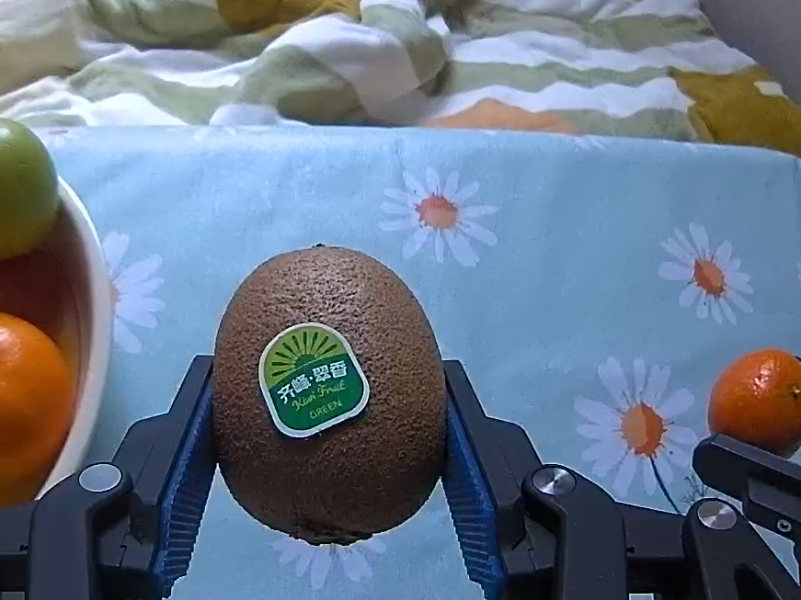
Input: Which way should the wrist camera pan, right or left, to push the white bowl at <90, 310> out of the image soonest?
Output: right
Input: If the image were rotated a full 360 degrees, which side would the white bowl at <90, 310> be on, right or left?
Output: left
